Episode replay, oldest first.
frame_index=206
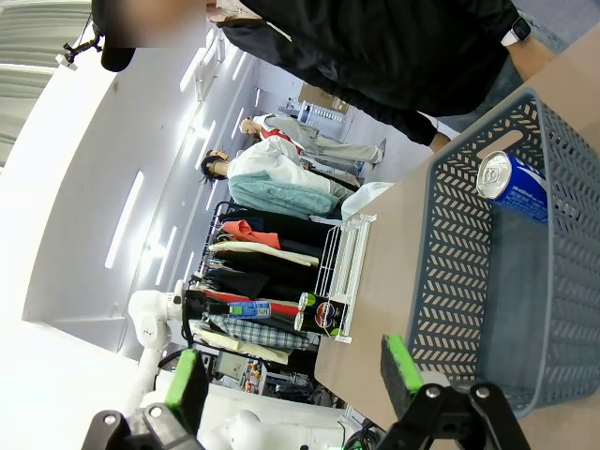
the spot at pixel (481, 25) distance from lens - 54 cm.
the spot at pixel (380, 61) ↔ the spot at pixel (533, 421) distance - 68 cm.
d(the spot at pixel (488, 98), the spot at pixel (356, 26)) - 36 cm.
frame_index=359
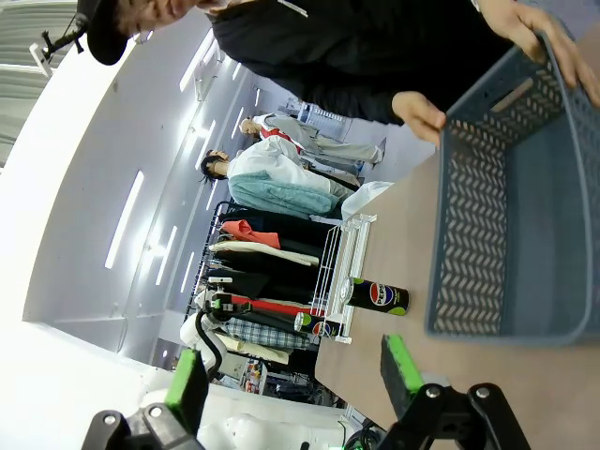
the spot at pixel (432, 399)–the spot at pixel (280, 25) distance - 67 cm.
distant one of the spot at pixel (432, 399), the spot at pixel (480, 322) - The spot at pixel (480, 322).
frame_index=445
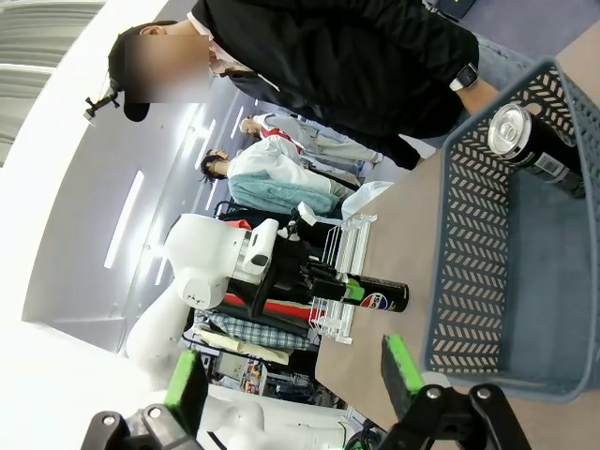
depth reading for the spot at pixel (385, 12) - 56 cm.
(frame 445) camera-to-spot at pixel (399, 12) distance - 56 cm.
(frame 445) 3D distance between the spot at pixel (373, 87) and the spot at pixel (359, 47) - 9 cm.
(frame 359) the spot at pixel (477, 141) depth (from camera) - 47 cm.
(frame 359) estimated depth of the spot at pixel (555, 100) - 35 cm.
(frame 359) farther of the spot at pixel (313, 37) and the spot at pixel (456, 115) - The spot at pixel (313, 37).
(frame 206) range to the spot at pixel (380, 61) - 62 cm.
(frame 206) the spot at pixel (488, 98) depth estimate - 67 cm.
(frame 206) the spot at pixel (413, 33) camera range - 56 cm.
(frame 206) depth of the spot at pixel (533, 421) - 31 cm.
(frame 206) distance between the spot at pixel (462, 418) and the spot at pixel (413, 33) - 68 cm.
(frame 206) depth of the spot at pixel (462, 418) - 8 cm.
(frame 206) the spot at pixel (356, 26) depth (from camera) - 57 cm.
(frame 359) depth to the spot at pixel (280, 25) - 58 cm.
